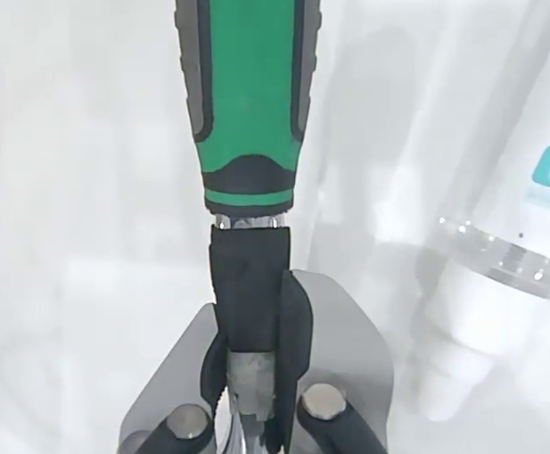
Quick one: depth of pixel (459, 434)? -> 0.134 m.
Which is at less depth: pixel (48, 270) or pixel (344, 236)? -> Pixel (344, 236).
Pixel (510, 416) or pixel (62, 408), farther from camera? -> Pixel (62, 408).
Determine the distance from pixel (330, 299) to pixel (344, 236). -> 0.052 m.
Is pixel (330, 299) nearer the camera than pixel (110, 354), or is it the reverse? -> Pixel (330, 299).
